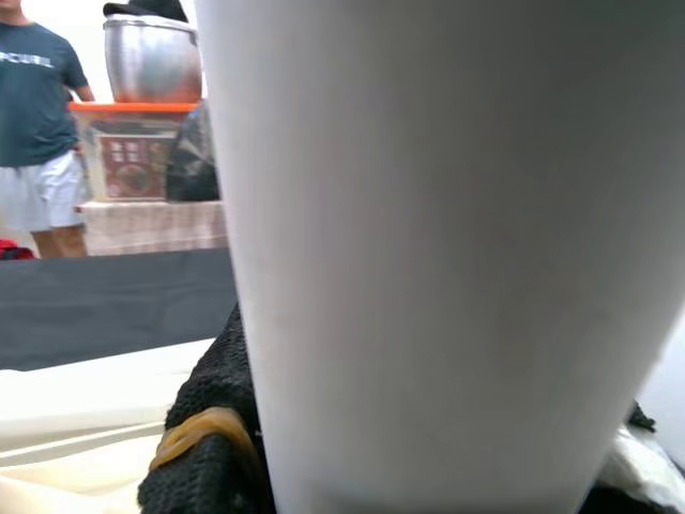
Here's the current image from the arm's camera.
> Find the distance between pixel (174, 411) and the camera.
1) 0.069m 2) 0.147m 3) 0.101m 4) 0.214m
1)
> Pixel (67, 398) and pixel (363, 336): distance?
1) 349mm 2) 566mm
1)
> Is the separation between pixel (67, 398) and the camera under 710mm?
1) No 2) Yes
2)
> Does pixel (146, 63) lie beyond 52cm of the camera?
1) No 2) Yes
2)
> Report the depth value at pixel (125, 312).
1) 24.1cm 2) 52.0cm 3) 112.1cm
2)
